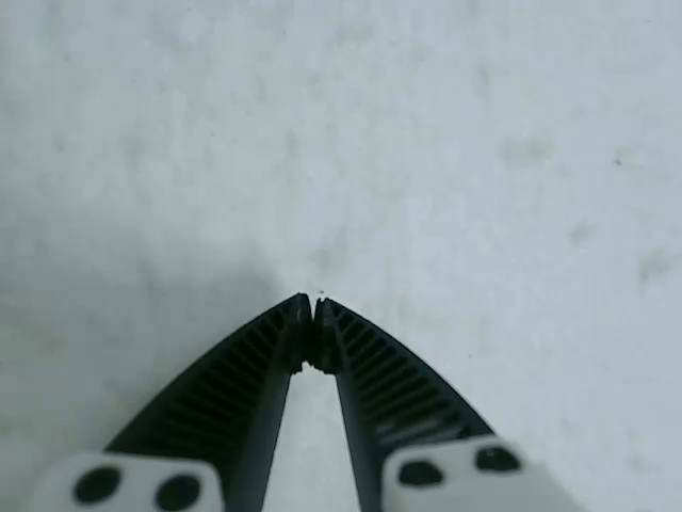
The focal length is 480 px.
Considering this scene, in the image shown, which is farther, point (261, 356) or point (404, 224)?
point (404, 224)

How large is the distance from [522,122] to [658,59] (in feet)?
0.251

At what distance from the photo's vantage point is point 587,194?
0.202m

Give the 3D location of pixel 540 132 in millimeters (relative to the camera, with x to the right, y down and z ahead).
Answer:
(75, -50, 195)

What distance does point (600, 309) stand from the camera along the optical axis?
20.5 cm

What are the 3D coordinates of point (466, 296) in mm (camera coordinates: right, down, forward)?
(43, 15, 185)

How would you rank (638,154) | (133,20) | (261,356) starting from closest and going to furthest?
(261,356) → (133,20) → (638,154)

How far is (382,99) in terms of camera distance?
0.175 m

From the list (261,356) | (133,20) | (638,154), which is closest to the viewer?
(261,356)

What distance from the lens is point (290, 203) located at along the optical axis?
0.165 metres

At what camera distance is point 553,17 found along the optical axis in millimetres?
197

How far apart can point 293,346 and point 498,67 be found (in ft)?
0.456

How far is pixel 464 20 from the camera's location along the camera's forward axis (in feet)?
0.608

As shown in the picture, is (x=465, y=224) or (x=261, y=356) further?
(x=465, y=224)

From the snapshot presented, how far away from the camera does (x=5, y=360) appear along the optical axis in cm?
13.8

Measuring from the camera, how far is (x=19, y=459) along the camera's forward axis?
138 millimetres

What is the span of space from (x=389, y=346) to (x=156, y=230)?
8.7cm

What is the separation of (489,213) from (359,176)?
2.16 inches

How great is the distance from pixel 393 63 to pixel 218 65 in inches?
2.45

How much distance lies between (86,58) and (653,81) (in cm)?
22.3

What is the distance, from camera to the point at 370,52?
17.4cm

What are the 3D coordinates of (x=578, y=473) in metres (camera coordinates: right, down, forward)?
(0.093, 0.090, 0.201)
